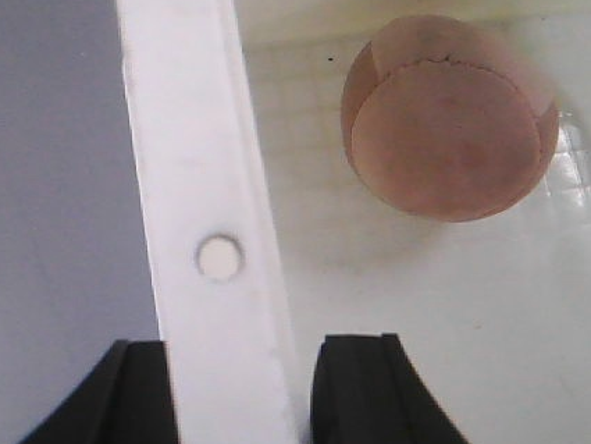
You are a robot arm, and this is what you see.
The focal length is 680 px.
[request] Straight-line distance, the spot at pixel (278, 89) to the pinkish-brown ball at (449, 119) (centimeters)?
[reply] 9.8cm
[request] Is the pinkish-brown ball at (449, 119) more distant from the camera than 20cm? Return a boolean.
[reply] True
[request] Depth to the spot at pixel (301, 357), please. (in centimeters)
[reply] 30.2cm
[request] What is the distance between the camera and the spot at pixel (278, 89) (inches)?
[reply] 13.0in
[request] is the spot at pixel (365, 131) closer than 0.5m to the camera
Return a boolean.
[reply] True
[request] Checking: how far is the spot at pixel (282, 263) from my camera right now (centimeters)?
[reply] 31.4cm
